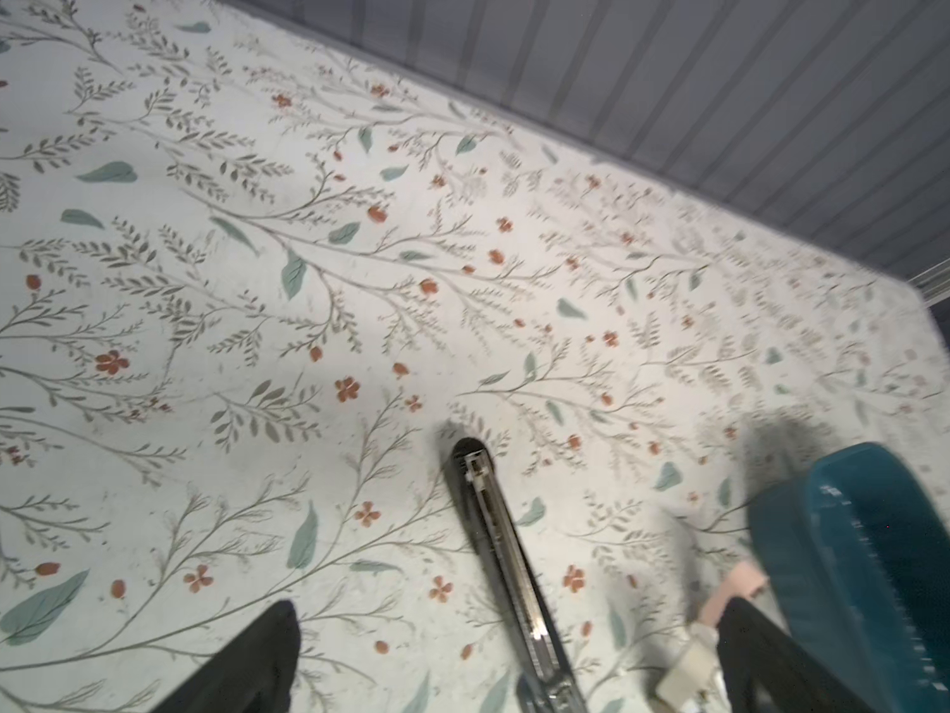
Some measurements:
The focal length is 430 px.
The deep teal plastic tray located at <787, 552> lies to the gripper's right.
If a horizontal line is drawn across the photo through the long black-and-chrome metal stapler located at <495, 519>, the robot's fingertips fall below it.
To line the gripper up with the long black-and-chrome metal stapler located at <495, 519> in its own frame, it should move 0.2 inches left and 4.0 inches down.
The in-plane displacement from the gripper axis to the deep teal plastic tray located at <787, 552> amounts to 8.6 inches right and 6.7 inches down.
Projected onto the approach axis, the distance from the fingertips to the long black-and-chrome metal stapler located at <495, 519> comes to 5.4 inches.
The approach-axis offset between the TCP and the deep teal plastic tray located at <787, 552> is 6.8 inches.
